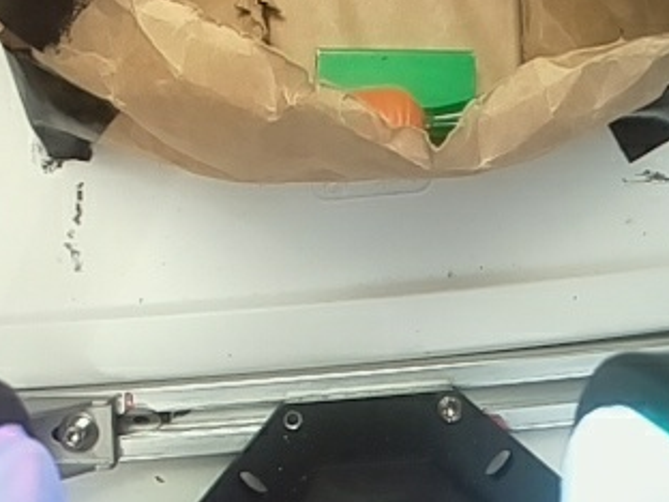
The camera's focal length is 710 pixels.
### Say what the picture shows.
An open brown paper bag holding a green item and an orange item sits on a white surface, with a metal rail and a black bracket in front of it.

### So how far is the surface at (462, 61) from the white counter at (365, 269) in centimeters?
9.0

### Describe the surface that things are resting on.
It is a smooth white surface with some dark scuffs and specks.

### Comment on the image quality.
The picture is brightly lit but somewhat soft and low in detail.

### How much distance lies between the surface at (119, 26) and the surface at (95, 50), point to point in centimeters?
1.1

